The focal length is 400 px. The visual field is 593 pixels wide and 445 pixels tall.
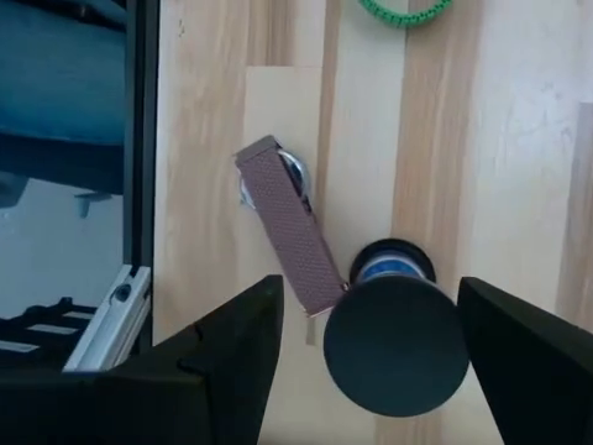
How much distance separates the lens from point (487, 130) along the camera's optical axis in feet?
0.66

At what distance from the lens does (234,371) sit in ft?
0.23

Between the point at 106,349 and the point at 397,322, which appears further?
the point at 106,349

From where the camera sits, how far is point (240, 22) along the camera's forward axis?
0.23m

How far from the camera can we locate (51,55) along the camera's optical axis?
0.26 m

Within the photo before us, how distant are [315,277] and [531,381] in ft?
0.46

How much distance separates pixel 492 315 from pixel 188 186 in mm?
197

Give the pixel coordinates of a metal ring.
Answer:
(298, 172)

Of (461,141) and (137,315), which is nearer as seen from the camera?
(461,141)

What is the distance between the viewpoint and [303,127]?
0.23 m

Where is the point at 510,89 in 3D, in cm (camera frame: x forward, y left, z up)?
(19.8, -11.0, 6.8)

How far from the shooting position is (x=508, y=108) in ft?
0.65

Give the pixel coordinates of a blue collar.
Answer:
[391,266]

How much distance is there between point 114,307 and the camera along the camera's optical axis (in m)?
0.24

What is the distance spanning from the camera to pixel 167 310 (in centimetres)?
25.4

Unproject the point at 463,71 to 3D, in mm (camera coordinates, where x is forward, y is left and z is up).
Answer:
(203, -87, 79)

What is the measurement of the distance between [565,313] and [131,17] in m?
0.29

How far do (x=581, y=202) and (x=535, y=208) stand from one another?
23mm

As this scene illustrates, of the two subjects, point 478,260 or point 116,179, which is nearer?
point 478,260
